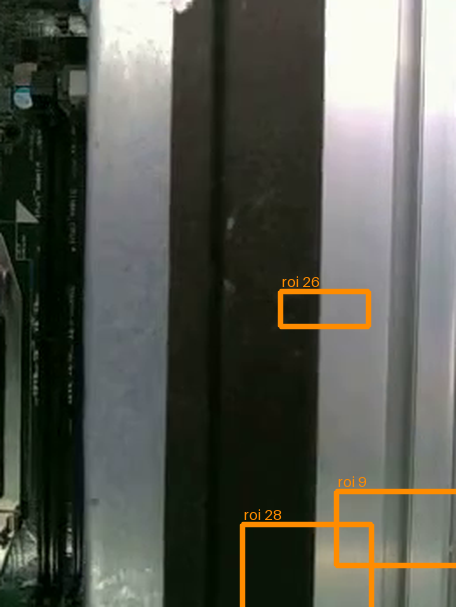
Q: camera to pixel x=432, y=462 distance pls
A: 23.0 cm.
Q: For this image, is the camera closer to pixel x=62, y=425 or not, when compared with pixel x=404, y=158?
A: Yes.
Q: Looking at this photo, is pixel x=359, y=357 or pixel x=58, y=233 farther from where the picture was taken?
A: Pixel x=359, y=357.
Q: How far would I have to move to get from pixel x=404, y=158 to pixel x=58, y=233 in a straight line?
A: 11.6 cm.
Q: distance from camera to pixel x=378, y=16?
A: 23.0 cm.
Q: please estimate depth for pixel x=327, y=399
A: 23.3 cm.
